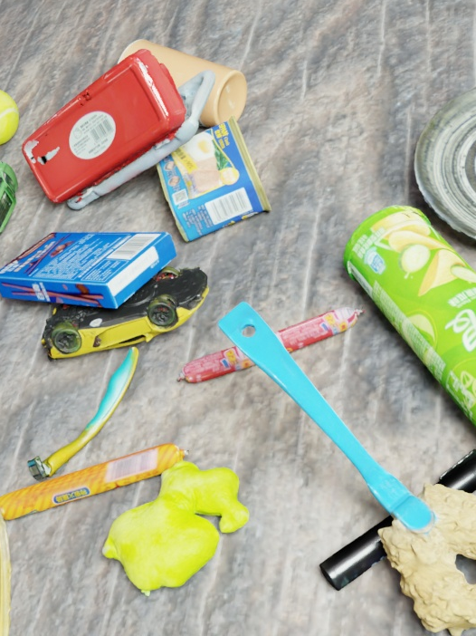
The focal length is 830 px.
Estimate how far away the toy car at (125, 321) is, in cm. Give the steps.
Edges: (41, 343), (207, 285)
Physical span ≈ 14.9 cm
Apparent span = √((207 - 41)² + (343 - 285)²) = 176 px
Depth = focal length × physical span / apparent span = 830 × 14.9 / 176 = 70.3 cm
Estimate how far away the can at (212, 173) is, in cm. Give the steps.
Edges: (194, 135), (229, 225)
Physical span ≈ 8.9 cm
Apparent span = √((229 - 194)² + (225 - 135)²) = 97 px
Depth = focal length × physical span / apparent span = 830 × 8.9 / 97 = 76.2 cm
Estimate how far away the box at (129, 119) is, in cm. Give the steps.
Edges: (47, 196), (212, 72)
Physical span ≈ 19.6 cm
Apparent span = √((212 - 47)² + (196 - 72)²) = 206 px
Depth = focal length × physical span / apparent span = 830 × 19.6 / 206 = 79.0 cm
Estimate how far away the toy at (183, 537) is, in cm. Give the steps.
Edges: (127, 576), (233, 472)
Physical span ≈ 10.4 cm
Apparent span = √((233 - 127)² + (576 - 472)²) = 148 px
Depth = focal length × physical span / apparent span = 830 × 10.4 / 148 = 58.3 cm
